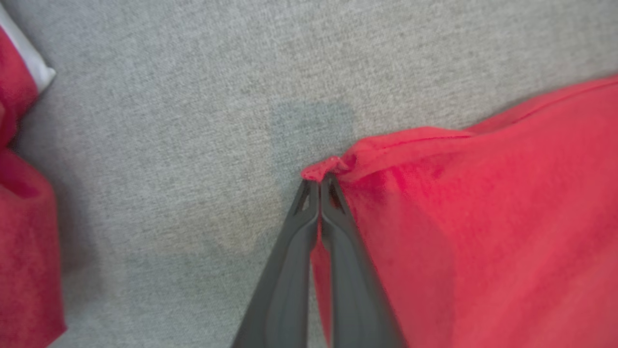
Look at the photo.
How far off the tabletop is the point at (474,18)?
0.0 centimeters
